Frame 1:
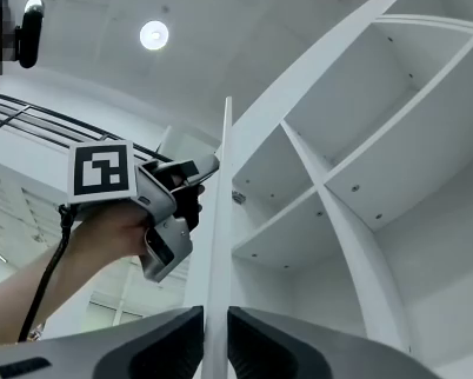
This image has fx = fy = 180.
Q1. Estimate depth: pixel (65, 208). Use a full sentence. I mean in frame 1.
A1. The depth of pixel (65, 208) is 12 centimeters.

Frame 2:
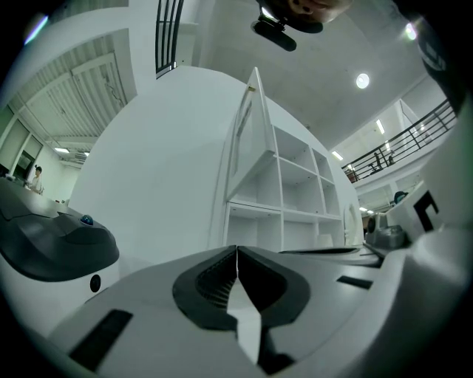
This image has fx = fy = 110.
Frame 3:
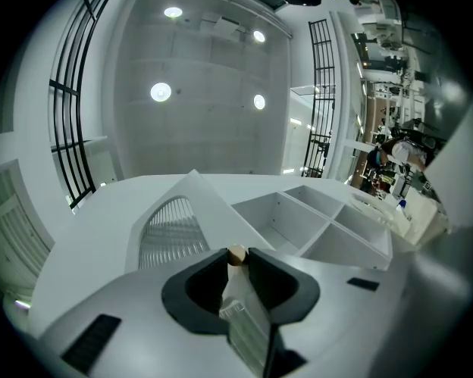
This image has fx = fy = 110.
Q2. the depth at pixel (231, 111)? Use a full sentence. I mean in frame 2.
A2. Looking through the camera, pixel (231, 111) is about 106 centimeters away.

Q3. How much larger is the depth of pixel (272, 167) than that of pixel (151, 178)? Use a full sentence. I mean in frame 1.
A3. Behind pixel (151, 178), at a greater camera distance, sits pixel (272, 167), by 48 centimeters.

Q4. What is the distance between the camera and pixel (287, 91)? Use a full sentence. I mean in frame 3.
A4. Pixel (287, 91) has a depth from the camera of 415 centimeters.

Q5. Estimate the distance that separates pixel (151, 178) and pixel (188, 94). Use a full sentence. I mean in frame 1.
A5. The estimated distance from pixel (188, 94) to pixel (151, 178) is 457 centimeters.

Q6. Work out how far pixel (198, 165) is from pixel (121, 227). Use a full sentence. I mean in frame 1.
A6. Measured in 3D, the distance from pixel (198, 165) to pixel (121, 227) is 12 centimeters.

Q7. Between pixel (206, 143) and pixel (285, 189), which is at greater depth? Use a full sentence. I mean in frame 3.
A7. Of pixel (206, 143) and pixel (285, 189), the one farther from the camera is pixel (206, 143).

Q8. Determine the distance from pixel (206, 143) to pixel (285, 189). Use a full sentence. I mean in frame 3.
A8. The distance of pixel (206, 143) from pixel (285, 189) is about 414 centimeters.

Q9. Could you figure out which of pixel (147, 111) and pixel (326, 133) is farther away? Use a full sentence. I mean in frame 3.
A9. Of pixel (147, 111) and pixel (326, 133), the more distant from the viewpoint is pixel (326, 133).

